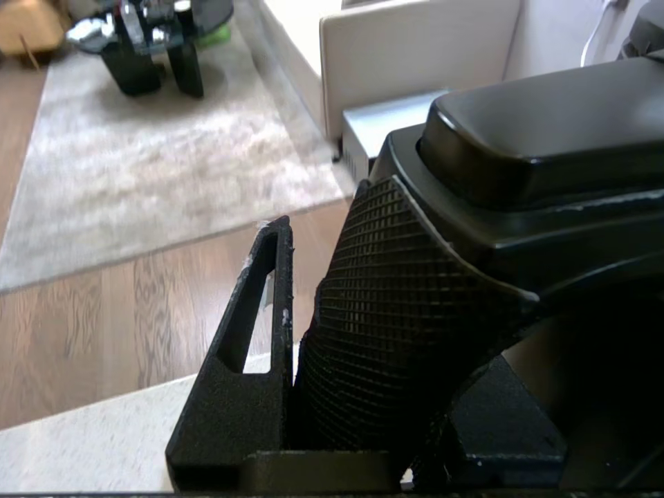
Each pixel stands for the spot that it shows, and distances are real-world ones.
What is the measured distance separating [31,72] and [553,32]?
3476 millimetres

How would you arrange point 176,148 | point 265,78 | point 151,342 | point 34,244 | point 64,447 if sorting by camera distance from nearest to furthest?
point 64,447
point 151,342
point 34,244
point 176,148
point 265,78

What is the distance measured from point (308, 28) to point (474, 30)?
0.796m

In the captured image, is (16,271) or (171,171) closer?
(16,271)

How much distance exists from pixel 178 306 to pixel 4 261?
2.957 ft

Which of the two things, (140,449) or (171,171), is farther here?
(171,171)

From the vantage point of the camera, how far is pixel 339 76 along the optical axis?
6.003 ft

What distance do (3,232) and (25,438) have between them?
2.002 metres

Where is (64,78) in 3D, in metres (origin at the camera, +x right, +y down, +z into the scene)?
(-1.944, -1.241, 3.095)

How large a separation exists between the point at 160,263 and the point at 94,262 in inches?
11.69

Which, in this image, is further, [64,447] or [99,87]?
[99,87]

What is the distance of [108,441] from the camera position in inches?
17.76

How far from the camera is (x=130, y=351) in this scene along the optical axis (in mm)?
1527

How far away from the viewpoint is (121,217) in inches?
79.97

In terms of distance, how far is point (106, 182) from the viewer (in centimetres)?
222.4

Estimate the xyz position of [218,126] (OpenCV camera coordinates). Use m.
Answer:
(-0.659, -0.703, 2.532)

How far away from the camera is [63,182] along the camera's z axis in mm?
2241

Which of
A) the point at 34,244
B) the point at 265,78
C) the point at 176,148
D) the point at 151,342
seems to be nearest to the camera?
the point at 151,342

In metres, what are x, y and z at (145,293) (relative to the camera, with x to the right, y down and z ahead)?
(-0.739, 0.176, 1.709)

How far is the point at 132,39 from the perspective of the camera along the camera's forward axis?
7.518 ft

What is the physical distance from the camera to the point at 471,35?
188.3 cm

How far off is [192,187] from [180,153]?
0.330 metres

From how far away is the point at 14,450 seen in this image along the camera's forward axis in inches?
17.42
